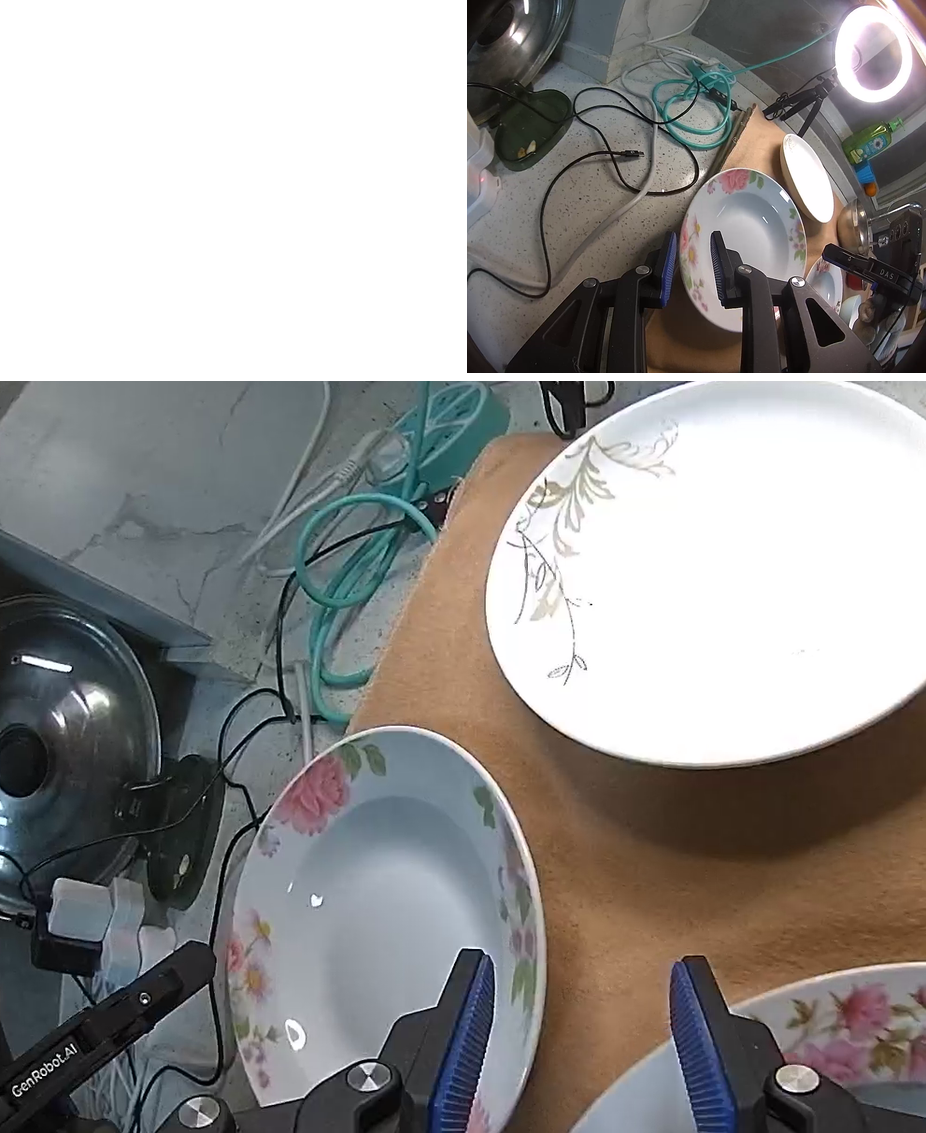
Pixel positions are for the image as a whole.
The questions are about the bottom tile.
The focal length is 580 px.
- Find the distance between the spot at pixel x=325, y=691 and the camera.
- Approximately 0.376 m
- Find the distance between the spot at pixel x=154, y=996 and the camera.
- Approximately 0.194 m
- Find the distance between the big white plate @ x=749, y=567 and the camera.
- Approximately 0.172 m
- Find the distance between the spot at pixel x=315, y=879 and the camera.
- Approximately 0.248 m
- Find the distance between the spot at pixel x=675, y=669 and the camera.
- Approximately 0.175 m
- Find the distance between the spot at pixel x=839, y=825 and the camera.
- Approximately 0.128 m
